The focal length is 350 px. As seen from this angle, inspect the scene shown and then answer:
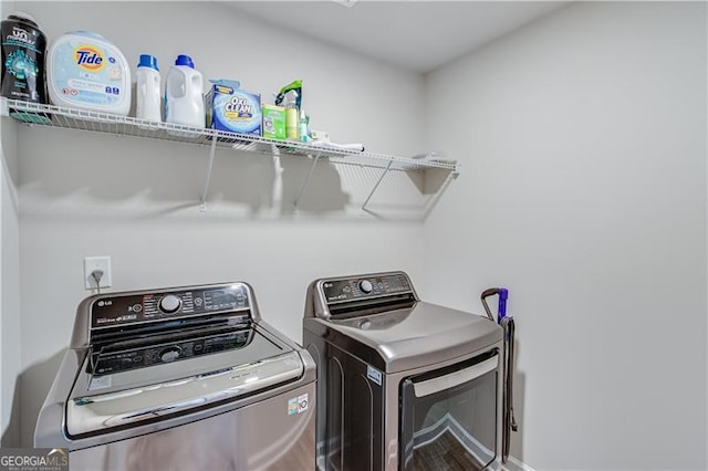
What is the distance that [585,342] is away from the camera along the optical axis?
1611mm

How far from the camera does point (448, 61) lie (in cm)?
219

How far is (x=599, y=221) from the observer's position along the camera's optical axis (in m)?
1.54

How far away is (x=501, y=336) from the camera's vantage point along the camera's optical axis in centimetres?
145

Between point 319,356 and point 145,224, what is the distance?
3.06 feet

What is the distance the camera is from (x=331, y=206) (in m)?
2.00

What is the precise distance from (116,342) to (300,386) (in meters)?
0.67

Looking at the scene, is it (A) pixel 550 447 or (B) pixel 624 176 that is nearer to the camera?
(B) pixel 624 176

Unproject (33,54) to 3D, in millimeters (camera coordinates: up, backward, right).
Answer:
(563, -1088, -997)

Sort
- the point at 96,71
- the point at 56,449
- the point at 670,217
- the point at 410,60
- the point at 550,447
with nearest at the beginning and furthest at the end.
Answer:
the point at 56,449, the point at 96,71, the point at 670,217, the point at 550,447, the point at 410,60

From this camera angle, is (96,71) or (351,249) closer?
(96,71)

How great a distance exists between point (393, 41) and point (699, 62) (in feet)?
4.38

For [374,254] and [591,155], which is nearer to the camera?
[591,155]

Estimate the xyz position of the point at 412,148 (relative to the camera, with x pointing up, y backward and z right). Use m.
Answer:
(0.59, -2.36, 0.39)

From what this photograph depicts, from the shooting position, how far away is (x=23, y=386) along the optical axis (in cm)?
127

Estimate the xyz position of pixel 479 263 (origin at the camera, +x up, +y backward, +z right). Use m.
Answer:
(-0.17, -2.05, 0.74)

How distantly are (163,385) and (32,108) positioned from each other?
911 millimetres

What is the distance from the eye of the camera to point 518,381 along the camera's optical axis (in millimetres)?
1871

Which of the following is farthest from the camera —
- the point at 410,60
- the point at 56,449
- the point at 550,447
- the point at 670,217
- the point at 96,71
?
the point at 410,60

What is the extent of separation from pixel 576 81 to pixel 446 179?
0.84m

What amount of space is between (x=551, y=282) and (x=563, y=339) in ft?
0.91

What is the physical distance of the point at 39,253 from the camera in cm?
128

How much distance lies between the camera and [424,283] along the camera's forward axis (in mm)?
2420
